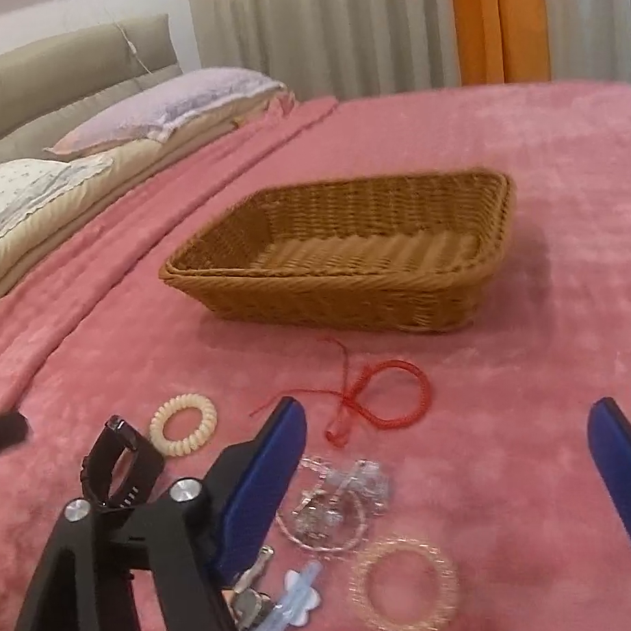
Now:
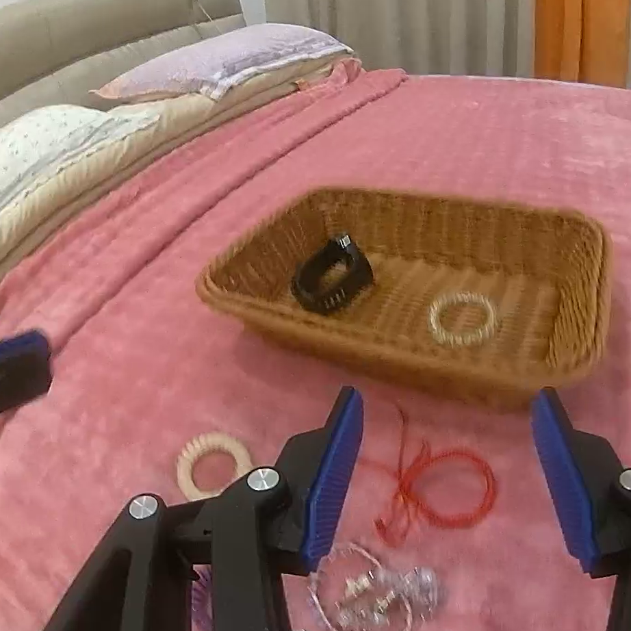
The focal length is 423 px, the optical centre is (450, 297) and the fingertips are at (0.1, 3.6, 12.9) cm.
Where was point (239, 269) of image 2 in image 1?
[196, 259]
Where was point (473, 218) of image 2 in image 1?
[395, 190]
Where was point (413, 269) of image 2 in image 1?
[348, 242]
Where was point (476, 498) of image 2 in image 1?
[415, 400]
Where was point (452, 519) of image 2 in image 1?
[395, 421]
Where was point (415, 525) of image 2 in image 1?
[360, 431]
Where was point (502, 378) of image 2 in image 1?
[413, 281]
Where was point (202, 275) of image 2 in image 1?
[163, 264]
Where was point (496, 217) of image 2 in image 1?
[415, 186]
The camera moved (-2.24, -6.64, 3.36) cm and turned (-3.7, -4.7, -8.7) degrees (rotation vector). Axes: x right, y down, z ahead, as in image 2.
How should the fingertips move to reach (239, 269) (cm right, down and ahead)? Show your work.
Same point in image 1: (196, 259)
Lens distortion: too large to triangulate
Depth by eye ~ 31.3 cm
Right of the camera ~ -17.2 cm
Down from the camera ~ -2.3 cm
Offset = (right, down, depth) - fingertips = (-17.2, -2.3, 31.3) - (0.1, 3.6, 12.9) = (-17.3, -5.9, 18.4) cm
Between the fingers? no
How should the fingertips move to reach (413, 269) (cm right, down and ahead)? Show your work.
Same point in image 1: (348, 242)
Lens distortion: small
With the camera's turn undone = (348, 242) rotated by (3.7, 4.7, 8.7) degrees = (394, 203)
Parallax in y = 203 - 269 = -66 px
Pixels from centre = 203 - 297 = -94 px
Depth = (focal length * move down - pixels from centre * move ahead) / parallax = (423 * (-6.64) - (-94) * 3.36) / (-66) = (-2808.72 - (-315.84)) / (-66) = -2492.88 / (-66) = 37.8 cm
Right of the camera = (x - centre x) * depth / focal length = (413 - 450) * 37.8 / 423 = -3.3 cm
Down from the camera = (y - centre y) * depth / focal length = (269 - 297) * 37.8 / 423 = -2.5 cm
Offset = (right, down, depth) - fingertips = (-3.3, -2.5, 37.8) - (0.1, 3.6, 12.9) = (-3.4, -6.1, 24.9) cm
Between the fingers? no
